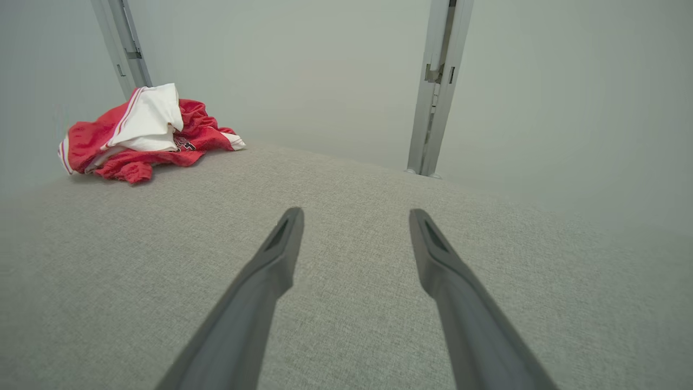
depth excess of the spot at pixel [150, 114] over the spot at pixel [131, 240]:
135 mm
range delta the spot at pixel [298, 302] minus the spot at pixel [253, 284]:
146 mm
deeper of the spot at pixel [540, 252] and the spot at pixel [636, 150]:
the spot at pixel [636, 150]
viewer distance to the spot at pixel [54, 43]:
665 mm
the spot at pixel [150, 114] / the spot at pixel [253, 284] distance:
470 mm
